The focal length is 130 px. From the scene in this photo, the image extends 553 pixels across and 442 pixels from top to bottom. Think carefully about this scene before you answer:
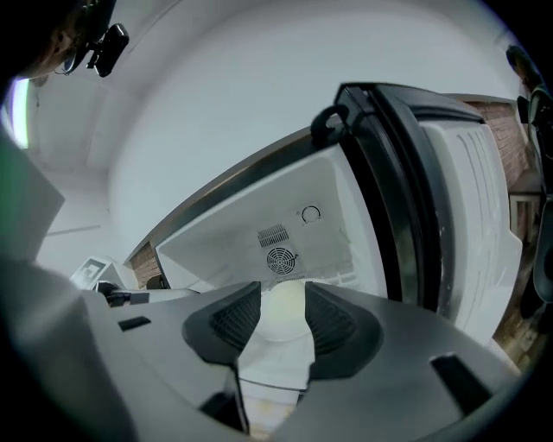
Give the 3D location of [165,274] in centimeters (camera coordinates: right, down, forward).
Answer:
(-24.4, 12.3, 21.8)

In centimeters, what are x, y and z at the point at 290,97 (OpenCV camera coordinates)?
(4.5, -42.7, 36.7)

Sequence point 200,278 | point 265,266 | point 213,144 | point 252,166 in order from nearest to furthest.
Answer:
1. point 252,166
2. point 200,278
3. point 265,266
4. point 213,144

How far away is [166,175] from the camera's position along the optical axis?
0.57 meters

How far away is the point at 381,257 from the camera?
0.326 feet

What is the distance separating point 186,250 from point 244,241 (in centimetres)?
16.2

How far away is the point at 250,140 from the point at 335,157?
41.5 cm

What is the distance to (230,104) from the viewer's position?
0.43 meters

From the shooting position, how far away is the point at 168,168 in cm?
56.2

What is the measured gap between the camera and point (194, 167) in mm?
502

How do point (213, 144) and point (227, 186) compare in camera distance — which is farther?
point (213, 144)

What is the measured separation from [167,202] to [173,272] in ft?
1.81

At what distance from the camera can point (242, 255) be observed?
0.39 metres

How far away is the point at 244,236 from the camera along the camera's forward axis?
0.38 m

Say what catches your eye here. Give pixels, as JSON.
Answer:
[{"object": "door", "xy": [467, 198]}, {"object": "plate", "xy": [282, 320]}]

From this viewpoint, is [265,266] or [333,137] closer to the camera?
[333,137]

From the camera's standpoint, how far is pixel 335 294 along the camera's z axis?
0.08 m

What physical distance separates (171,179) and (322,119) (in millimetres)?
766
